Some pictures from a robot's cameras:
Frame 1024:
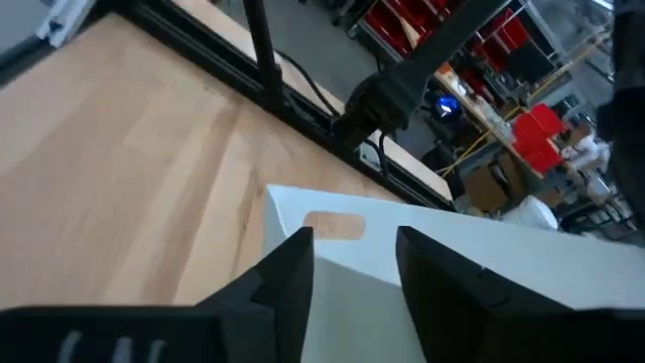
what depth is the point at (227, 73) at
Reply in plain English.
The point at (227, 73) appears at a camera distance of 0.42 metres.
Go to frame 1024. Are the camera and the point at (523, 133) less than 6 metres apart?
Yes.
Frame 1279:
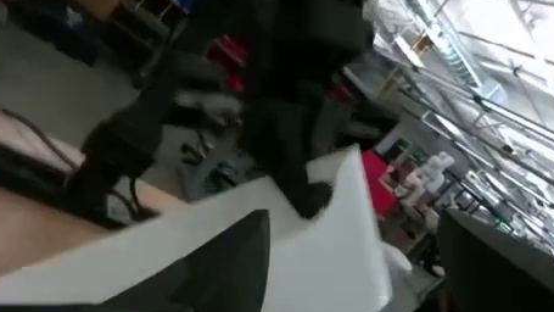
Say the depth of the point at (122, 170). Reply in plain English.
The depth at the point at (122, 170) is 0.56 metres.
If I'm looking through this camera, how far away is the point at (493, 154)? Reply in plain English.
From the lens, the point at (493, 154) is about 4.28 metres away.
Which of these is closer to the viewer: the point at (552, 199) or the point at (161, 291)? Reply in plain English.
Out of the point at (552, 199) and the point at (161, 291), closest to the camera is the point at (161, 291).
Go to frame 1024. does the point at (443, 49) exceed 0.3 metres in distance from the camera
Yes.
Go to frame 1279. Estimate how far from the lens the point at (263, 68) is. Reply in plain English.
The distance from the camera to the point at (263, 68) is 0.28 metres.
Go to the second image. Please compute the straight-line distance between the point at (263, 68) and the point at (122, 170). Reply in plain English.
The point at (122, 170) lies at a distance from the point at (263, 68) of about 0.36 metres.
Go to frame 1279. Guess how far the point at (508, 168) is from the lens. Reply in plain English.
From where the picture was taken, the point at (508, 168) is about 4.19 metres away.
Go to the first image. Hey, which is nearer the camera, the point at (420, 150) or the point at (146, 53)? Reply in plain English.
Looking at the point at (420, 150) and the point at (146, 53), the camera sits closer to the point at (146, 53).
